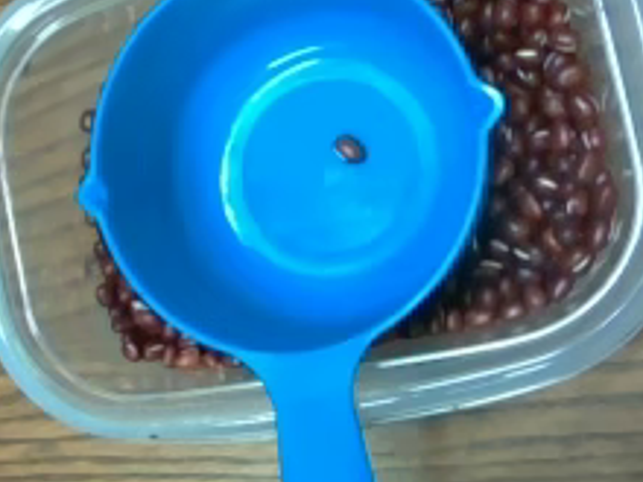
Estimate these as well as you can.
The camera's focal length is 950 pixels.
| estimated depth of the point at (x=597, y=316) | 19.7 cm |
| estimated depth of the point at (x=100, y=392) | 22.1 cm |
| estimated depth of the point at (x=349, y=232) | 24.4 cm |
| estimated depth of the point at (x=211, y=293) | 22.4 cm |
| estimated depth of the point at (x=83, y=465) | 29.6 cm |
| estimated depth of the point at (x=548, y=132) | 22.9 cm |
